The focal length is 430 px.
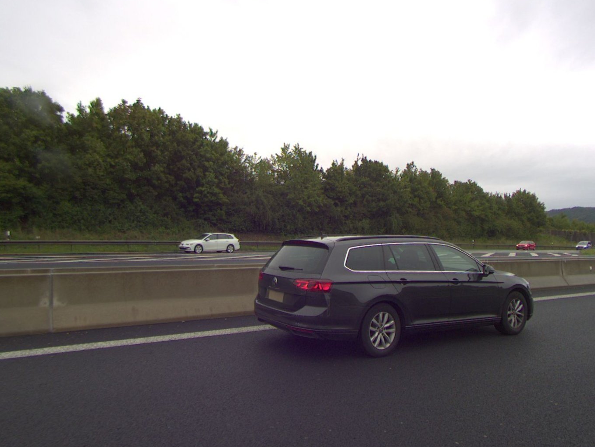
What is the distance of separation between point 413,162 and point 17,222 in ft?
192

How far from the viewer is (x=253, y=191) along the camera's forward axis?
46805mm

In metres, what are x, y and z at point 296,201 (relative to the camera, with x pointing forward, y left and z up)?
(49.44, 0.24, 2.43)

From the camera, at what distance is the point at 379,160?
204 feet

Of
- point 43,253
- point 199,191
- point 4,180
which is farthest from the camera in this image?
point 199,191

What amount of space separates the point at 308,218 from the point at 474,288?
145ft

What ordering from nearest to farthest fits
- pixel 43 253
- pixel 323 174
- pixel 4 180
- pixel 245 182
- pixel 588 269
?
pixel 588 269 < pixel 43 253 < pixel 4 180 < pixel 245 182 < pixel 323 174

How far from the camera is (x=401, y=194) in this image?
2426 inches

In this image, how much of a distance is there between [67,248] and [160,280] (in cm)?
2568

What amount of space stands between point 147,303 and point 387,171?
58.0 m

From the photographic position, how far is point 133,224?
3652cm

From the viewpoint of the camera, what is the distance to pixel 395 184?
6118 centimetres

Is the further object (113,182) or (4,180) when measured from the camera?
(113,182)

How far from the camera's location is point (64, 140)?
117 ft

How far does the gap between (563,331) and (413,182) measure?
61.3 meters

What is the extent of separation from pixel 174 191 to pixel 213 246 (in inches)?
452

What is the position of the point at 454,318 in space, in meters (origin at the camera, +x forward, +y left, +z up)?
(6.18, -2.19, -1.27)

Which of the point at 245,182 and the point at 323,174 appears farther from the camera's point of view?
the point at 323,174

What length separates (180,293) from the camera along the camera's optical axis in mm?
7161

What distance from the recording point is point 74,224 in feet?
109

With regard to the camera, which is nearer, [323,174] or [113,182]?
[113,182]

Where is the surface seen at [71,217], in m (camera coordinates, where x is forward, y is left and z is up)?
(33.14, 17.94, 0.50)

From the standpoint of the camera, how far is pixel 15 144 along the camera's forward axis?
31841mm
